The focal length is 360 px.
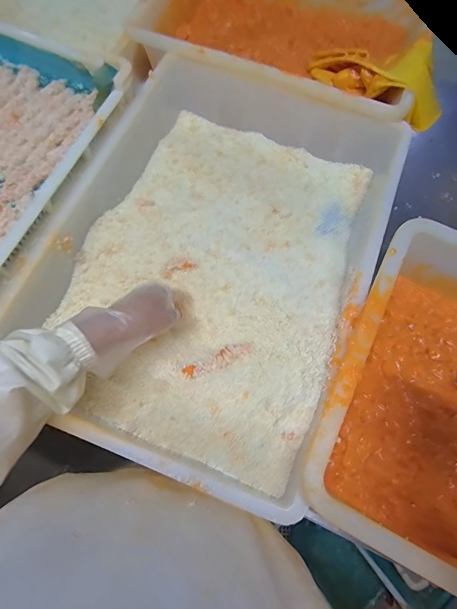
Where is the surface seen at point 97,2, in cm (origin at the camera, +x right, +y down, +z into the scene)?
(-24.5, -56.7, 66.9)

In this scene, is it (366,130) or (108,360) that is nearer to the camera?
(108,360)

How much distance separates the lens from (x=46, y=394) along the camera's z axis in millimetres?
331

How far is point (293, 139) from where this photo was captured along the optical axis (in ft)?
2.201

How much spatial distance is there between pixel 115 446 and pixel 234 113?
595 mm

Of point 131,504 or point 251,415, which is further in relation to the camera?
point 251,415

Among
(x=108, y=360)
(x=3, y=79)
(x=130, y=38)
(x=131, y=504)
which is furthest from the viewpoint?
(x=130, y=38)

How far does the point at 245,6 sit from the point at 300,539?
1.356m

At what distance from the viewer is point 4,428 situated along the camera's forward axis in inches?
12.14

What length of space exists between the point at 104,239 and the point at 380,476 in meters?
0.513

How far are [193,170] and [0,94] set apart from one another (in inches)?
12.11

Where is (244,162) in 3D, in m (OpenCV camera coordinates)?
(0.029, -0.264, 0.662)

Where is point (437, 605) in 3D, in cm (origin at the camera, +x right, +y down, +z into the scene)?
(57.7, 83.1, 98.2)

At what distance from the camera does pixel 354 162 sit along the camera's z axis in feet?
2.145

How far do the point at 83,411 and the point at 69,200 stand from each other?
0.283m

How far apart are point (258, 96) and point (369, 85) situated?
0.625ft

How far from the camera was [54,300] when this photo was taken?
1.679ft

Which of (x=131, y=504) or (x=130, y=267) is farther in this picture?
(x=130, y=267)

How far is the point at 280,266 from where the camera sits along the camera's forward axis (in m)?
0.560

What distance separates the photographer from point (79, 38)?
0.682m

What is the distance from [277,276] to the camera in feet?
1.756

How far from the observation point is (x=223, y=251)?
538mm

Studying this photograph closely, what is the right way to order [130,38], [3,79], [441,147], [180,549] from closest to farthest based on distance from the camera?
[180,549], [3,79], [130,38], [441,147]
